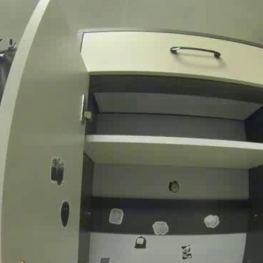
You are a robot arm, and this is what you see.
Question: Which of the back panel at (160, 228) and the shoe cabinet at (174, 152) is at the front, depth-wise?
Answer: I'd say the shoe cabinet.

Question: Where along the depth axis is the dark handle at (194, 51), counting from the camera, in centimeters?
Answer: It's 52.3 cm away.

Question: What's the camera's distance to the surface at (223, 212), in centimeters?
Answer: It's 58.5 cm away.

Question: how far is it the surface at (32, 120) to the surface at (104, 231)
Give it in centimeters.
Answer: 45.4 cm

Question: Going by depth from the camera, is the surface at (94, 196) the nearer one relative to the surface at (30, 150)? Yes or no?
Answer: no

